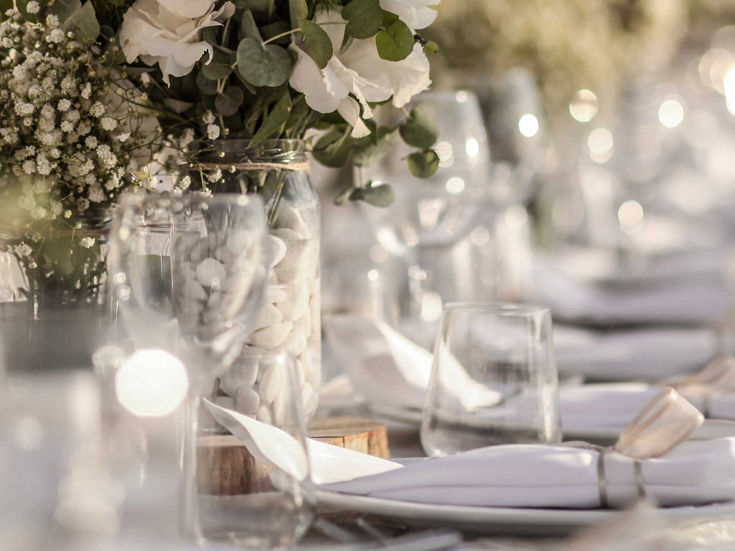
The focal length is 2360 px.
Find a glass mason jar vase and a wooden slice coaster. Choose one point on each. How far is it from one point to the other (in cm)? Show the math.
Glass mason jar vase: at (286, 269), depth ≈ 138.9 cm
Wooden slice coaster: at (256, 476), depth ≈ 124.4 cm
Difference across the image ≈ 9.7 cm
Depth difference = 138.9 − 124.4 = 14.5 cm
Distance = √(difference across the image² + depth difference²) = √(9.7² + 14.5²) = 17.4 cm
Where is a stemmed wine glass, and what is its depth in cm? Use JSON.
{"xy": [190, 292], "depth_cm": 121.9}
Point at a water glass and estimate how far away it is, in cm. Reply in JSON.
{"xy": [249, 453], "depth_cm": 125.6}
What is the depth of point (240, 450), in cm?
126.2
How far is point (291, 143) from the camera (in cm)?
139.8
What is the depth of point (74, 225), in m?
1.386
